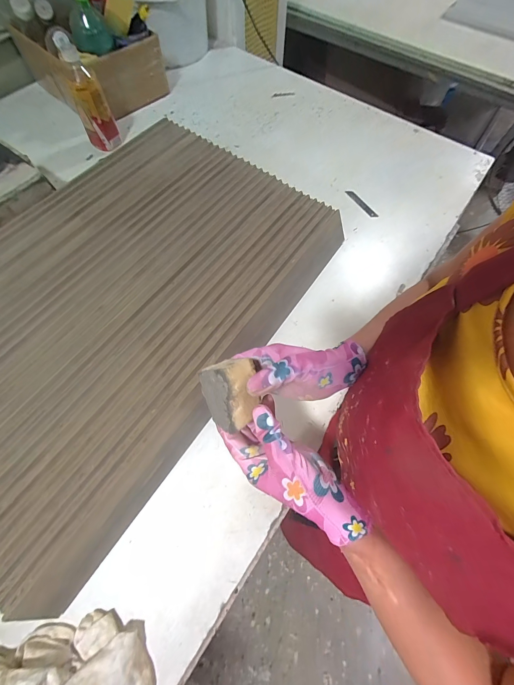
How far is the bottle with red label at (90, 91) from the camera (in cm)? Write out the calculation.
Edges: (68, 46), (113, 151)
True span ≈ 25.9 cm
Span in the image = √((113 - 68)² + (151 - 46)²) = 114 px
Focal length ≈ 290 px
Distance from the camera = focal length × true span / span in the image = 290 × 25.9 / 114 = 65.9 cm
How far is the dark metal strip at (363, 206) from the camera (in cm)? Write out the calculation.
Edges: (346, 190), (376, 218)
True span ≈ 9.7 cm
Span in the image = √((376 - 346)² + (218 - 190)²) = 41 px
Distance from the camera = focal length × true span / span in the image = 290 × 9.7 / 41 = 68.6 cm
